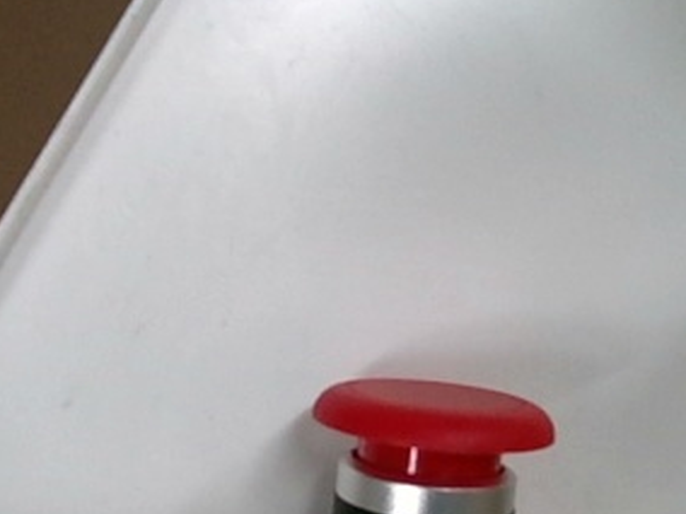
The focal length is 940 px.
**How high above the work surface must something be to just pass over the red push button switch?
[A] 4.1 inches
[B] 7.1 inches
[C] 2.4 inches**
B

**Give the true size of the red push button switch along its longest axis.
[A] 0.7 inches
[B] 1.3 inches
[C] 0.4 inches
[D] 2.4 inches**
B

